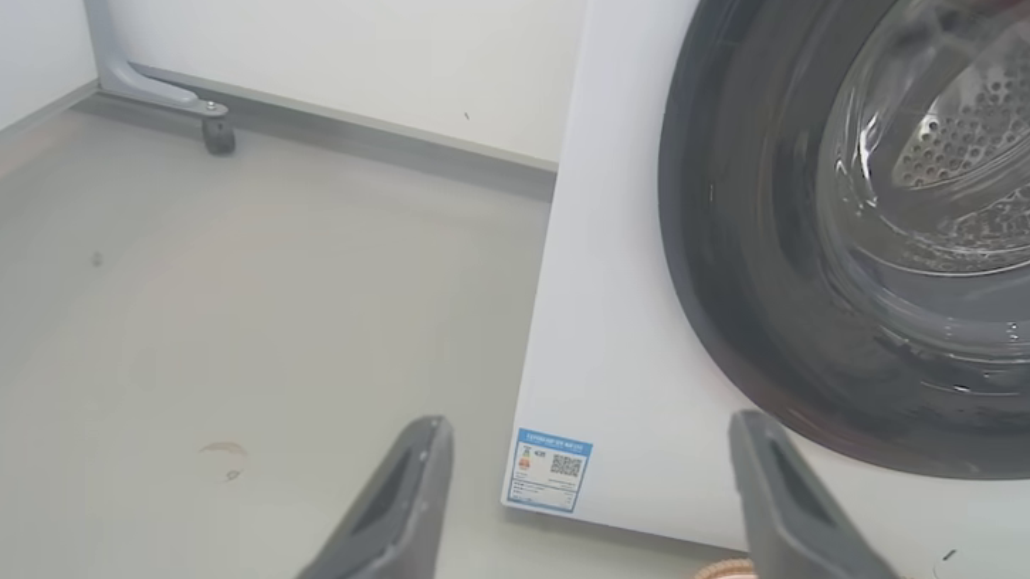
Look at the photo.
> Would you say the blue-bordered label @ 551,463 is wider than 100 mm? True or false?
false
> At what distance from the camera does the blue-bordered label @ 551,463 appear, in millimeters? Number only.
652
